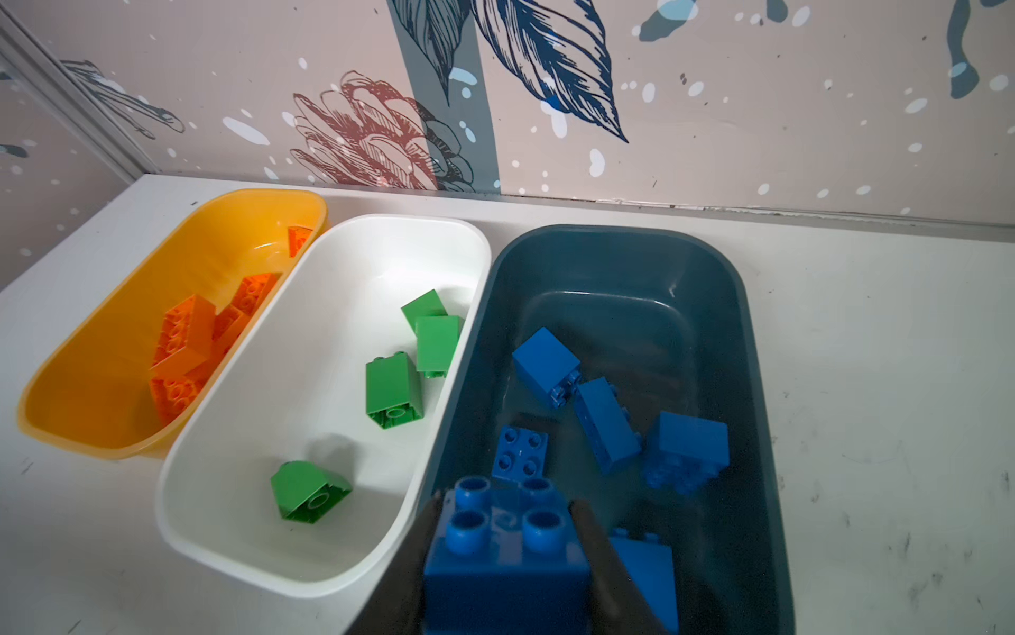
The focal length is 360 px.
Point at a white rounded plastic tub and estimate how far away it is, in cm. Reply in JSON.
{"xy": [283, 408], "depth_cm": 28.1}
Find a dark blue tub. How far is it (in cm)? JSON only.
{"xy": [639, 298], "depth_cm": 29.2}
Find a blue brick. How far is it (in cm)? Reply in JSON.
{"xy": [604, 419], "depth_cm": 21.8}
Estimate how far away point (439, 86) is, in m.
0.373
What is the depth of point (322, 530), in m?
0.238
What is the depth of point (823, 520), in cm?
20.5
